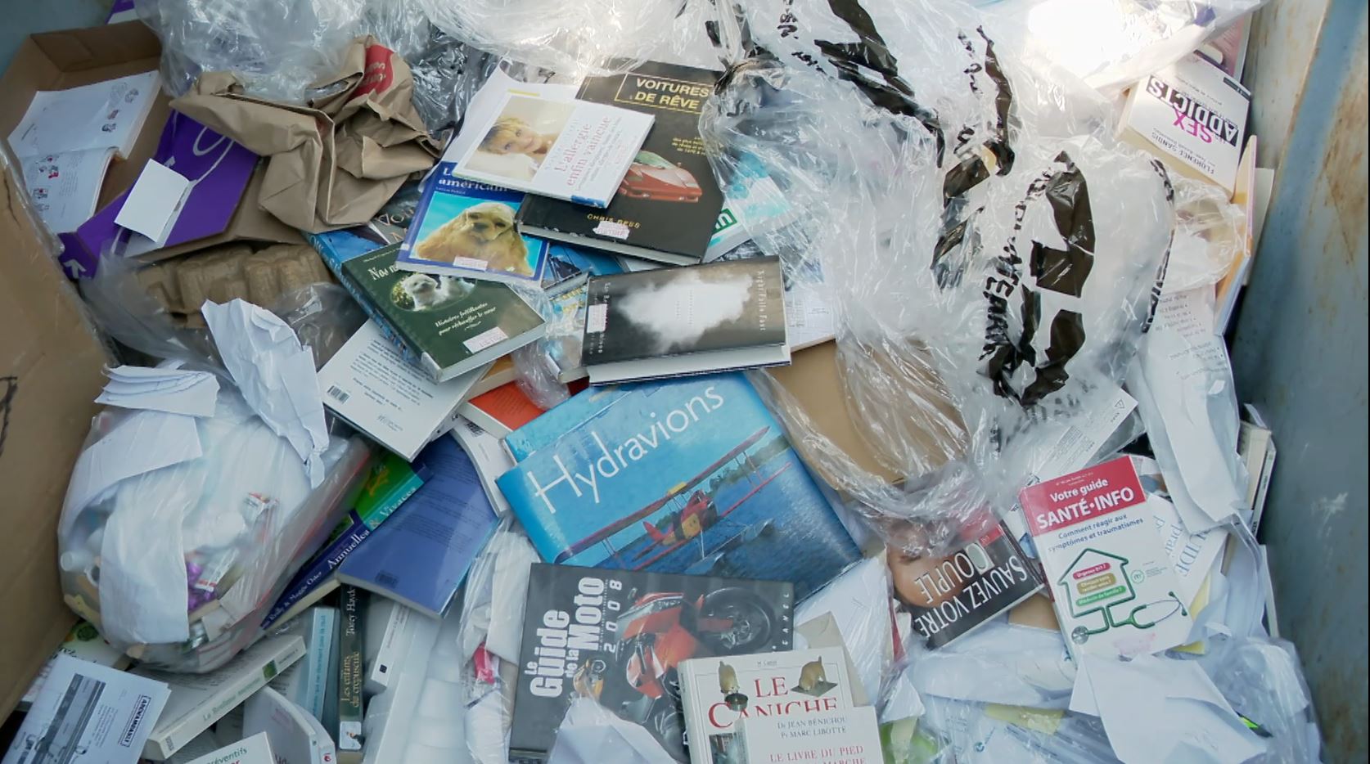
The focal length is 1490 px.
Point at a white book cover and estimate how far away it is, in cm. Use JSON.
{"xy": [550, 146], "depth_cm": 169.9}
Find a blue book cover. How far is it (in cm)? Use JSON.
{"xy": [678, 489], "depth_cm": 157.2}
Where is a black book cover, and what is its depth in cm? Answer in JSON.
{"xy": [652, 180], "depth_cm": 167.6}
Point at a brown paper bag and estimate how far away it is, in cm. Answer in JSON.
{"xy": [327, 138], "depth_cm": 165.5}
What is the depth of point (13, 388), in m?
1.487
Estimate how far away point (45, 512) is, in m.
1.511
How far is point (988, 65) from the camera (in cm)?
166.8
